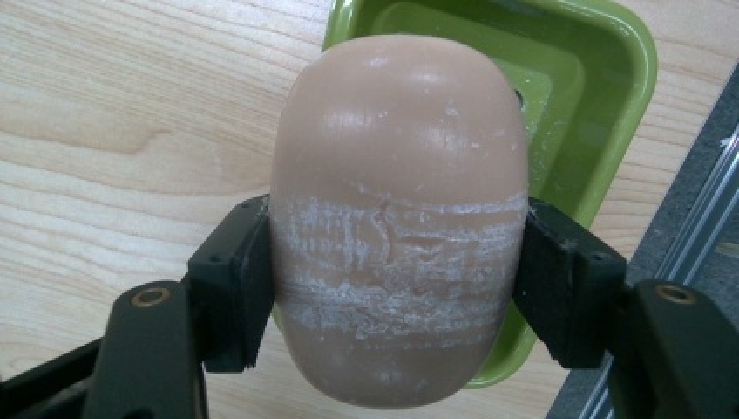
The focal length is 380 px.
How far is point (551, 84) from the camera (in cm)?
13.3
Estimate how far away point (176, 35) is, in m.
0.136
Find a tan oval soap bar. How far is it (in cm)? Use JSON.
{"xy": [398, 201], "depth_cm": 7.1}
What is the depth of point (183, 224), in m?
0.158
